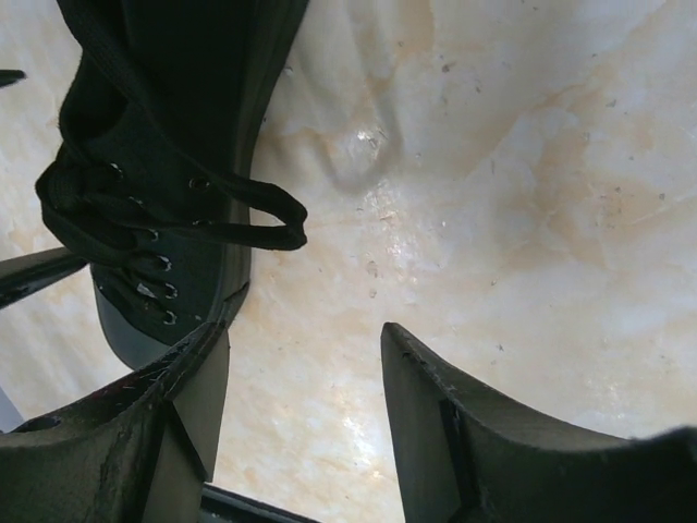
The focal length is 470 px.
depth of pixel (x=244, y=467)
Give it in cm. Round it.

Roughly 35 cm.

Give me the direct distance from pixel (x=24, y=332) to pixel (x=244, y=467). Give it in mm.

They're about 283 mm apart.

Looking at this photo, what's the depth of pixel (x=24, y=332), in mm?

Pixel (x=24, y=332) sits about 451 mm away.

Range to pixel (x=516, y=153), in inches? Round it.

That's 6 in.

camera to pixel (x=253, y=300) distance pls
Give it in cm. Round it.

Roughly 25 cm.

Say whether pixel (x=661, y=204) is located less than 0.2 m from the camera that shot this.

Yes

